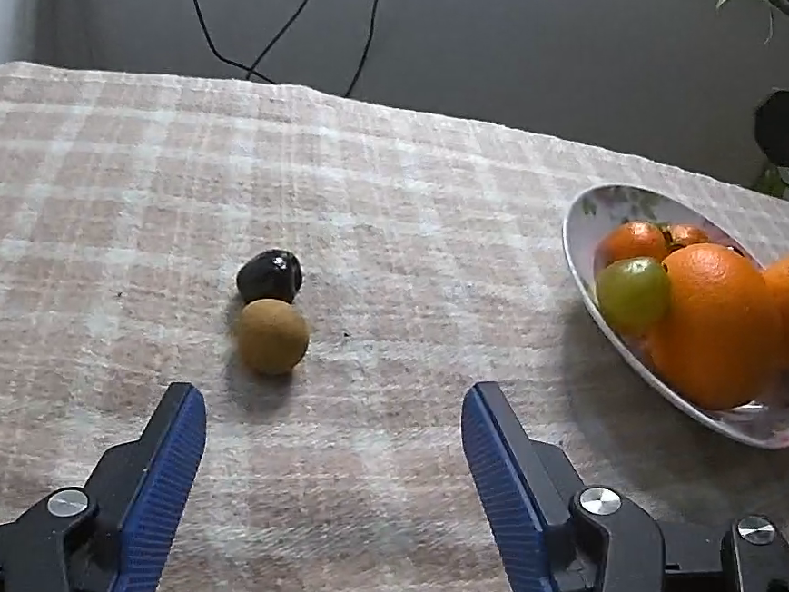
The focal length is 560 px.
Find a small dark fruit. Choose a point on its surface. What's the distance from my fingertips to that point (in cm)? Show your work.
Where the fingertips would meet: pixel (333, 396), depth ≈ 13.1 cm
Small dark fruit: pixel (271, 274), depth ≈ 21.0 cm
Forward = object depth − fingertip depth = 21.0 − 13.1 = 7.9 cm
Right of the fingertips ≈ -2.3 cm
Down from the fingertips ≈ -2.6 cm
Total distance = √(forward² + right² + down²) = √(7.9² + (-2.3)² + (-2.6)²) = 8.6 cm
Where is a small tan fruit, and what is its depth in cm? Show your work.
Pixel: (271, 336)
Opposite edges: (272, 299), (272, 374)
Apparent size = 374 − 299 = 75 px
True size ≈ 2.6 cm
Depth = focal length × true size ÷ apparent size = 560 × 2.6 ÷ 75 = 19.4 cm
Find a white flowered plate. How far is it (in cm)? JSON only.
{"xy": [786, 414], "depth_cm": 19.7}
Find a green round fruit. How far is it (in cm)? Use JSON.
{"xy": [629, 287], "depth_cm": 20.1}
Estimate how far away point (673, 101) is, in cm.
71.1
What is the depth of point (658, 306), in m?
0.200
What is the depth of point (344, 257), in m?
0.251
